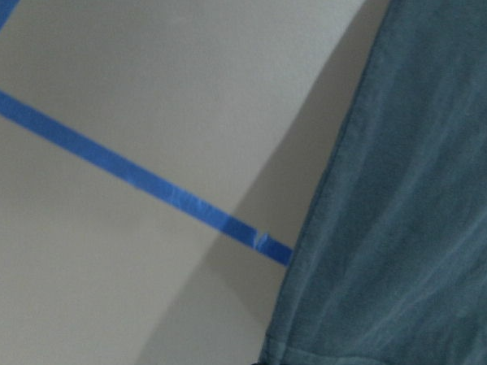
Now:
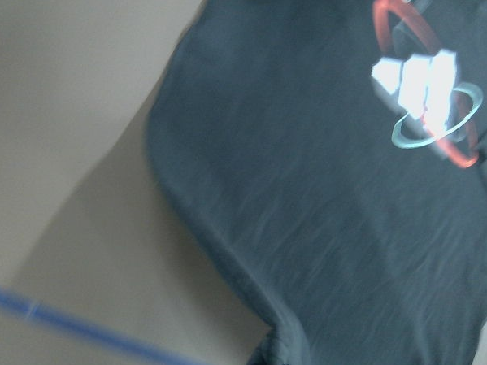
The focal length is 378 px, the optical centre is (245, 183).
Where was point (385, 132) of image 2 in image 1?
out of view
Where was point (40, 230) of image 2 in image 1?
[281, 132]
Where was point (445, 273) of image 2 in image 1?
out of view
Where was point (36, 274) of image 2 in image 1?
[275, 199]
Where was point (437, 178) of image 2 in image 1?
out of view
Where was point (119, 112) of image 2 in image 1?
out of view
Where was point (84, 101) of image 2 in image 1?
out of view
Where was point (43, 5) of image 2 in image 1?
out of view
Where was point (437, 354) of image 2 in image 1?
out of view
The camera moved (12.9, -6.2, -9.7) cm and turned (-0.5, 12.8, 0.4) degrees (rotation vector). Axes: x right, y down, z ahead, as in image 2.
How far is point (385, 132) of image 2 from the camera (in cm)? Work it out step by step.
Match in image 1: out of view, so can't triangulate
Estimated depth ≈ 42.7 cm
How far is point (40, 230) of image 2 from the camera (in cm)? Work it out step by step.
Match in image 1: (281, 132)
Lens distortion: small
Corrected for the turn = (281, 132) rotated by (0.5, -12.8, -0.4) degrees = (196, 128)
Shift in x = 196 − 40 = 156 px
Pixels from centre = 196 − 245 = -49 px
Depth = (focal length × move right − pixels from centre × move ahead) / shift = (378 × 12.9 − (-49) × (-9.7)) / 156 = (4876.2 − 475.3) / 156 = 4400.9 / 156 = 28.2 cm
